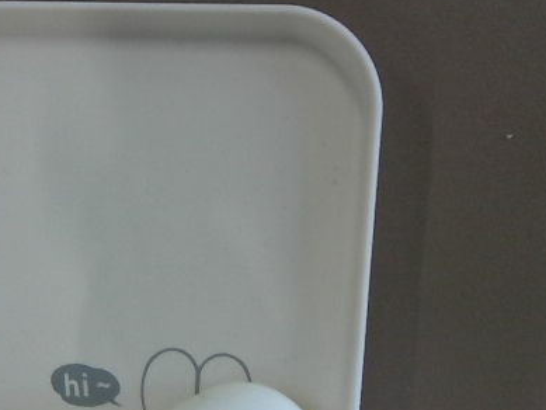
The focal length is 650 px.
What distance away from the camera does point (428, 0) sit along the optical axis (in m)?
0.223

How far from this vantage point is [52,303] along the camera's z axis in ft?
0.830

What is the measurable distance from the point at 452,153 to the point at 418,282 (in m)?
0.046

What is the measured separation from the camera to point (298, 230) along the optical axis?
23.1 cm

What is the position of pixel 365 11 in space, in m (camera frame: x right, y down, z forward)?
(0.032, -0.068, 0.228)

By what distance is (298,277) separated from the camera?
23.2cm

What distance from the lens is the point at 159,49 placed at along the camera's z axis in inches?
9.49

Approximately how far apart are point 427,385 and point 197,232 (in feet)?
0.320

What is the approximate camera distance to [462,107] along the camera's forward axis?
0.222 metres

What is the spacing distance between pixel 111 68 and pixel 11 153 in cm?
5.4

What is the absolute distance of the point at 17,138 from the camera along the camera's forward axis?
0.254 metres

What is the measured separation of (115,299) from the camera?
0.247 meters

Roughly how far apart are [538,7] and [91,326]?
0.644 ft

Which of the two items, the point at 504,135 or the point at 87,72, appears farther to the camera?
the point at 87,72

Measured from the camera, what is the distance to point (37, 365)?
255mm

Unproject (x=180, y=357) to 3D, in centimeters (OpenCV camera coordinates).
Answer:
(-3.5, 5.7, 24.2)

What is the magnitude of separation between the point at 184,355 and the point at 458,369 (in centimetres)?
9.8

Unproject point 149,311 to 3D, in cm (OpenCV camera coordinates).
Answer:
(-4.7, 4.0, 24.4)

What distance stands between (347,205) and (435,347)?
57 millimetres

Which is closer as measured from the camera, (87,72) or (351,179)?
(351,179)
